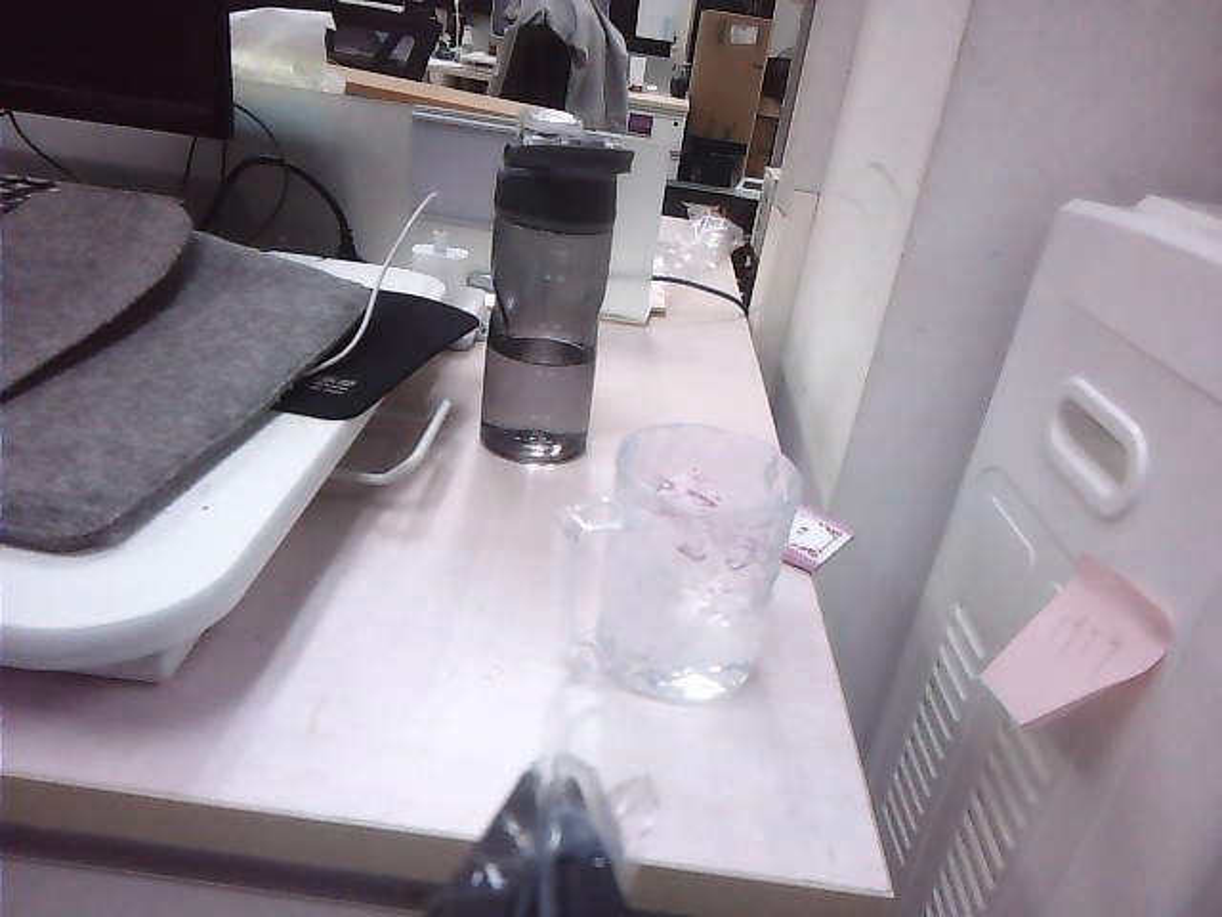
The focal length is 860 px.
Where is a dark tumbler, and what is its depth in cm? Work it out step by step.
Location: (545, 306)
Opposite edges: (518, 460), (566, 147)
Size in the image = sqrt((566 - 518)^2 + (460 - 147)^2) = 317 px
Physical size: about 19.1 cm
Distance from the camera = focal length * physical size / size in the image = 860 * 19.1 / 317 = 51.8 cm
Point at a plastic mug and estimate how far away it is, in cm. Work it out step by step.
Location: (692, 560)
Opposite edges: (633, 690), (702, 426)
Size in the image = sqrt((702 - 633)^2 + (690 - 426)^2) = 273 px
Physical size: about 11.9 cm
Distance from the camera = focal length * physical size / size in the image = 860 * 11.9 / 273 = 37.5 cm
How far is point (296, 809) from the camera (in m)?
0.303
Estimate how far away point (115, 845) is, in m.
0.321
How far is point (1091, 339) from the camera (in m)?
0.406
